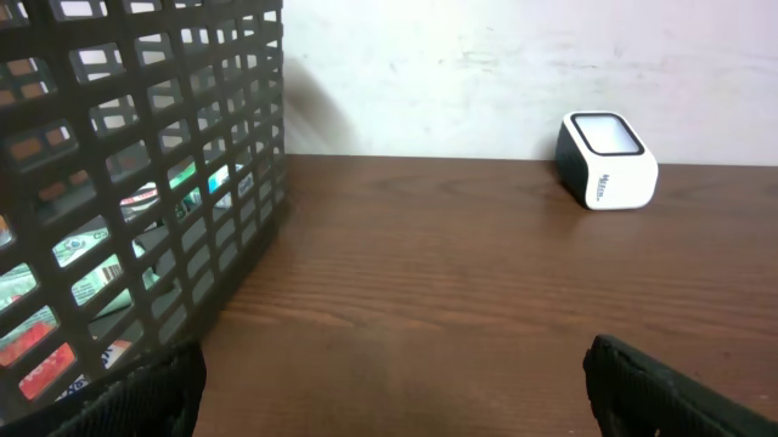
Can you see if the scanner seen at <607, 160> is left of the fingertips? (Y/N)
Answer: N
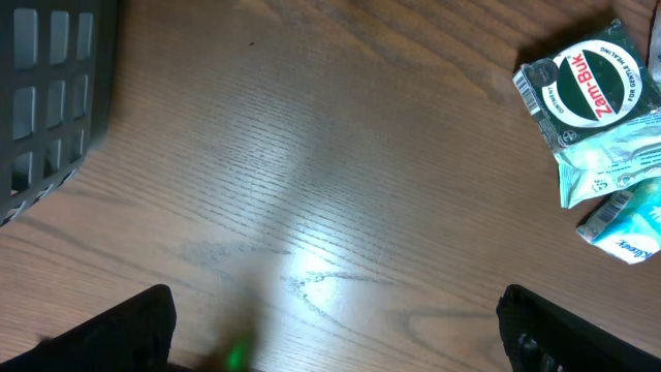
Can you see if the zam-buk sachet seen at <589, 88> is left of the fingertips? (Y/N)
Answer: N
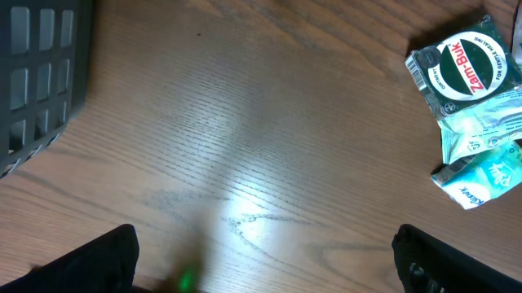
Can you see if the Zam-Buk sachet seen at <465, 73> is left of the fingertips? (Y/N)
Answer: N
